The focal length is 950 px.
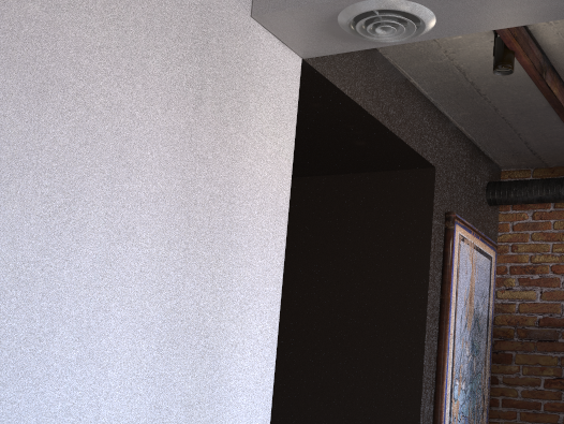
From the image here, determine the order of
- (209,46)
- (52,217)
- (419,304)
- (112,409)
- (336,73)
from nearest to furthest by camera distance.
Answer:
(52,217)
(112,409)
(209,46)
(336,73)
(419,304)

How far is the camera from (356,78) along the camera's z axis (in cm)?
420

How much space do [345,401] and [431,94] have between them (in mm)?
1619

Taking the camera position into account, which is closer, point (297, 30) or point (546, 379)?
point (297, 30)

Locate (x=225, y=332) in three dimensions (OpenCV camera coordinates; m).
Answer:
(-0.19, 0.41, 3.19)

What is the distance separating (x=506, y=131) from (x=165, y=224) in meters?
2.94

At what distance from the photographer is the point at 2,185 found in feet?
7.59

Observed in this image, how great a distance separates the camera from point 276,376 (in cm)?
517

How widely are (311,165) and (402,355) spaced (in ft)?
3.67

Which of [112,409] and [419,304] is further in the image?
[419,304]

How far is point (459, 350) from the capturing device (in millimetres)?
5106

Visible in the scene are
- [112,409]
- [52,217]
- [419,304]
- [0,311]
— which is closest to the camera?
[0,311]

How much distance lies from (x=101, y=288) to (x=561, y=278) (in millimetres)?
3745

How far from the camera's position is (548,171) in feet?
19.4

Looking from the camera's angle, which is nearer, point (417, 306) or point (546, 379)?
point (417, 306)

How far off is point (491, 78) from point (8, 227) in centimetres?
294

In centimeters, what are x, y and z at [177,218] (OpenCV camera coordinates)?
(-33, 2, 297)

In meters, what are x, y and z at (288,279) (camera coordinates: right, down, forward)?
(0.04, 0.37, 5.28)

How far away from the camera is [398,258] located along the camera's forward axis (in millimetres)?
5006

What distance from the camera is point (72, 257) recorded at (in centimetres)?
253

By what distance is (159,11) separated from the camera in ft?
9.63

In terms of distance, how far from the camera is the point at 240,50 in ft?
11.0

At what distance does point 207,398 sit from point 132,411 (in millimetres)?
402
